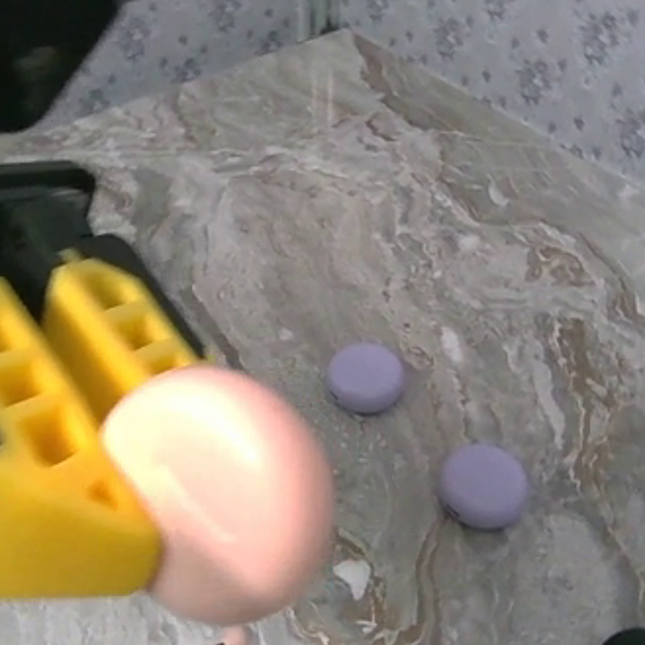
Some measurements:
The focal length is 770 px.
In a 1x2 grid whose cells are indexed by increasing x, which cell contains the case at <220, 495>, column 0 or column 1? column 0
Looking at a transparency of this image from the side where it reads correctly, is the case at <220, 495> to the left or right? left
